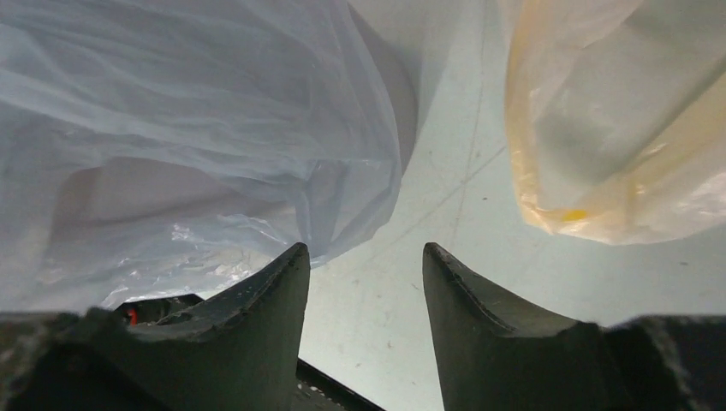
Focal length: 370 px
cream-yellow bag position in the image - [616, 128]
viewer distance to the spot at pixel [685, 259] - 21.8cm
